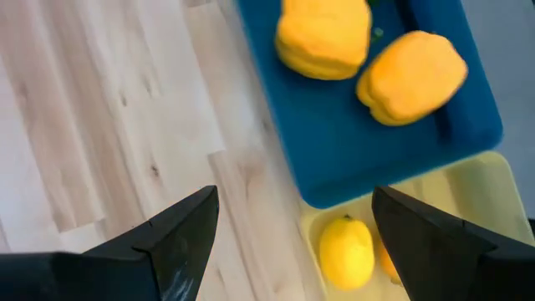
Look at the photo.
How far to the left or right of where the gripper is pointing is the lemon at pixel 346,242? Give it in centimetres. Don't use digits. -> Five centimetres to the right
Tell me how far into the scene the lemon at pixel 346,242 sits, measured from the camera. Give it in centimetres. Don't use digits. -> Twenty-four centimetres
How far above or below the gripper's pointing line is the lemon at pixel 346,242 in the wrist camera image? Give it in centimetres. Don't use digits. -> Ten centimetres down
gap between jaw tips and the yellow tray at pixel 469,188? Give it in centimetres. Don't use digits. -> Twenty-six centimetres
